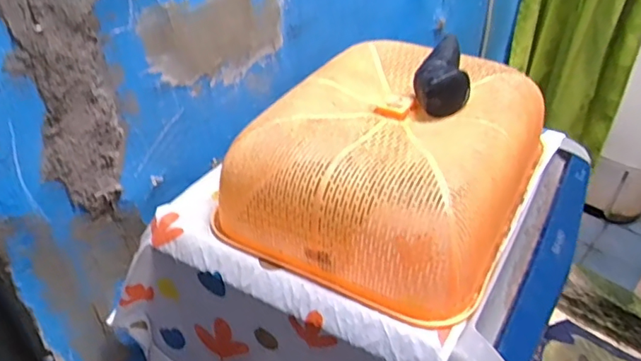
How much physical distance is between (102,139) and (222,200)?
0.671 feet

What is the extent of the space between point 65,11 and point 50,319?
17.35 inches

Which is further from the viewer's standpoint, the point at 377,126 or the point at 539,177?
the point at 539,177

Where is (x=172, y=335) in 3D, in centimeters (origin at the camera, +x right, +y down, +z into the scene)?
(-20.8, 21.9, 72.0)

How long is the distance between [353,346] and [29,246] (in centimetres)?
44.9

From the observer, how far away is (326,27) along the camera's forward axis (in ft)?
3.141

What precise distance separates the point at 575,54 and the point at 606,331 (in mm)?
960

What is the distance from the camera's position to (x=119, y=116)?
70.3 centimetres

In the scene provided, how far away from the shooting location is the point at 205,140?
2.791 ft

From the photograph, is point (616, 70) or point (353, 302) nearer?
point (353, 302)

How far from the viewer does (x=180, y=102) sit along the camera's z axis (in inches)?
30.62

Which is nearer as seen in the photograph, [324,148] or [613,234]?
[324,148]

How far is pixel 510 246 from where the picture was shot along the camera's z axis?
2.023 feet

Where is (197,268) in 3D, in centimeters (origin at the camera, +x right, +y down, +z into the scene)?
(-14.9, 10.7, 62.1)

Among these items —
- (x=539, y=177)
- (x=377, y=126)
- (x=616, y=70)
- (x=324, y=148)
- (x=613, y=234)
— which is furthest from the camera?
(x=613, y=234)

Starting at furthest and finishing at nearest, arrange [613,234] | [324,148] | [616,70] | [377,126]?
[613,234] → [616,70] → [377,126] → [324,148]

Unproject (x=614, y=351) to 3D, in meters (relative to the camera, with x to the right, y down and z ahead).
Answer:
(1.003, 0.584, 1.766)

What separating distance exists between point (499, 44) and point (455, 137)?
113.6 centimetres

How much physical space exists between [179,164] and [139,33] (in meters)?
0.220

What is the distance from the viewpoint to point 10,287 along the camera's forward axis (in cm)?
68.4

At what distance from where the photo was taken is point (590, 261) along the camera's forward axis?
2154mm

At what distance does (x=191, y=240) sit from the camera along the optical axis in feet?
2.079

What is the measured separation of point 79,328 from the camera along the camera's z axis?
0.796m
